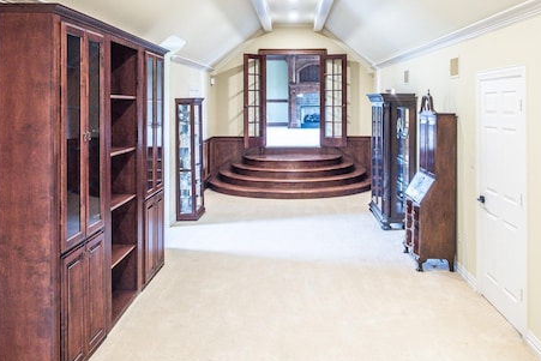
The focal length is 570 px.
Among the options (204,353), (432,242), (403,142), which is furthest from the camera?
(403,142)

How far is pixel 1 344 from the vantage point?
3.12m

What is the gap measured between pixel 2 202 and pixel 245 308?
7.20 feet

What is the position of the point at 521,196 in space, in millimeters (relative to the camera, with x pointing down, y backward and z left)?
(109, -3904, -1756)

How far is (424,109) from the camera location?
19.8 feet

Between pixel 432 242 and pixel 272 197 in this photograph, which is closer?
pixel 432 242

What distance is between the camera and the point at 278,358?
3.70 meters

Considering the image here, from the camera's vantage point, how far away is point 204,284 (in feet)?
17.4

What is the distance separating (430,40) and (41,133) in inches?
181

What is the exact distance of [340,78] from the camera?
11.7m

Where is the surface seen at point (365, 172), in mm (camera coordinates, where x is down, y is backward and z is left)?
(-170, -11485, -1931)

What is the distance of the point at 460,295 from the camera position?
4883 mm

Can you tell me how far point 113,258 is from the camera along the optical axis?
14.7 feet

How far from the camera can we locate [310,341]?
3.97 meters

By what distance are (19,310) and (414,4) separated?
4379mm

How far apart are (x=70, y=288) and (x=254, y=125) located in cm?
878

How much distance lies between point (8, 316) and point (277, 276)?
2.87 meters

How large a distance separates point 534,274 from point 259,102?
862cm

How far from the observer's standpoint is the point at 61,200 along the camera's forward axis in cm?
316

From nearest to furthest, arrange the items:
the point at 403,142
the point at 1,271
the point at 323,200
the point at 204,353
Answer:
1. the point at 1,271
2. the point at 204,353
3. the point at 403,142
4. the point at 323,200

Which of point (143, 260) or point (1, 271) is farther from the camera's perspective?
point (143, 260)

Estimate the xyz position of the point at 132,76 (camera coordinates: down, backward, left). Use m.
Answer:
(-0.86, -4.76, 1.14)

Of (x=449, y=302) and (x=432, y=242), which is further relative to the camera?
(x=432, y=242)
